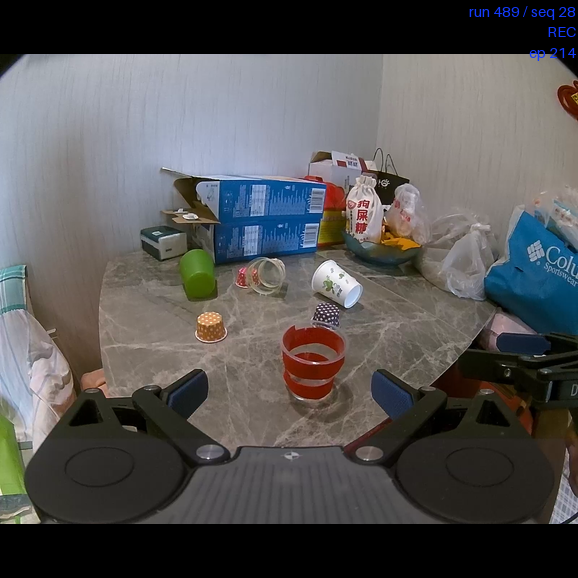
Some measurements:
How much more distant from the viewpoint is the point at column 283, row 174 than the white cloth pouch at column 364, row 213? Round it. approximately 22 centimetres
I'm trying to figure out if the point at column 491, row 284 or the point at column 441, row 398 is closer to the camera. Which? the point at column 441, row 398
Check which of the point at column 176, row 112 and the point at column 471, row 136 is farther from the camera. the point at column 471, row 136
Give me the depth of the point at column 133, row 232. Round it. approximately 67 centimetres
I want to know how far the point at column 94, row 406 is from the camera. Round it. approximately 8 centimetres
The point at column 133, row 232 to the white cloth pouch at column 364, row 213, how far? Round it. approximately 65 centimetres
